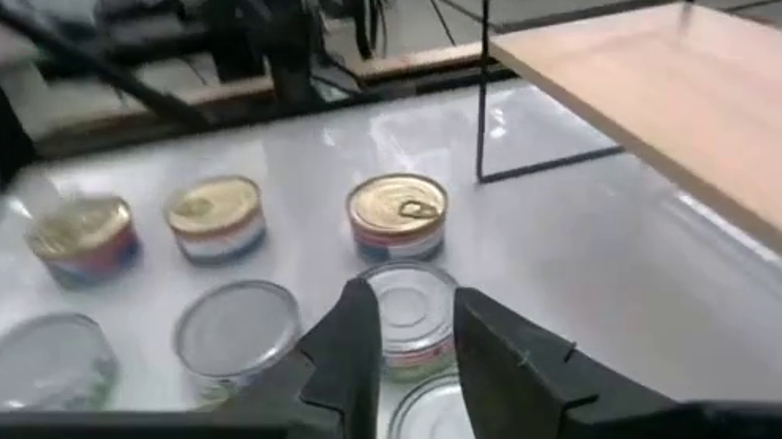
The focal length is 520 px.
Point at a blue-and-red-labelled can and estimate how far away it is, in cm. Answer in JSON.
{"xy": [84, 239], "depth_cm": 44.0}
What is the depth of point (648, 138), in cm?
27.9
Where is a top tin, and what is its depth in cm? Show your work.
Position in the image: (397, 204)
Edges: (348, 204), (446, 204)
Size in pixels = 446 - 348 = 98 px
Real size ≈ 8.3 cm
Distance = focal length × real size / size in pixels = 520 × 8.3 / 98 = 44.0 cm
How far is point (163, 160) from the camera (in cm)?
64.3
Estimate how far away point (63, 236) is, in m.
0.448
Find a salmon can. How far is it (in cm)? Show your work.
Position in the image: (214, 213)
Edges: (175, 239), (260, 200)
Size in pixels = √((260 - 175)² + (239 - 200)²) = 94 px
Real size ≈ 8.0 cm
Distance = focal length × real size / size in pixels = 520 × 8.0 / 94 = 44.3 cm
